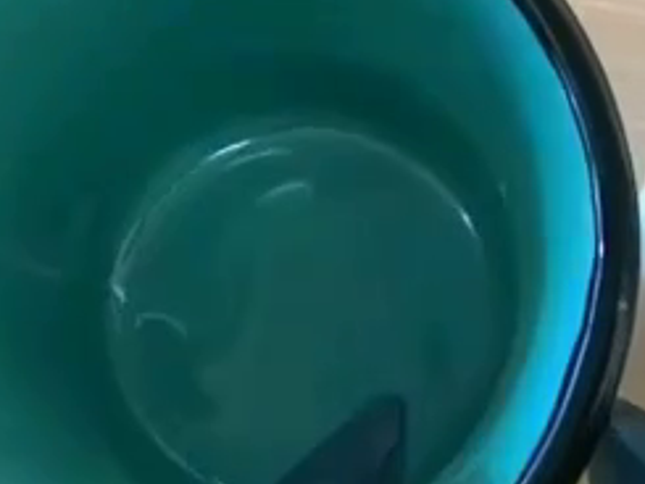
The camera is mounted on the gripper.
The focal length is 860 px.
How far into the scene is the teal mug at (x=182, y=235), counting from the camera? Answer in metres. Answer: 0.163 metres
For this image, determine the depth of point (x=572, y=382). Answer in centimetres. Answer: 9.2 centimetres
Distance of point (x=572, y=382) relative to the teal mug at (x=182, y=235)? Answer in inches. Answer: 3.5 inches
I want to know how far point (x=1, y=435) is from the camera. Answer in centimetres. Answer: 13.2 centimetres
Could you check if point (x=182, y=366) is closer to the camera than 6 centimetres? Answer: no
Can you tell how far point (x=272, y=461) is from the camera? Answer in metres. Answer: 0.156 metres
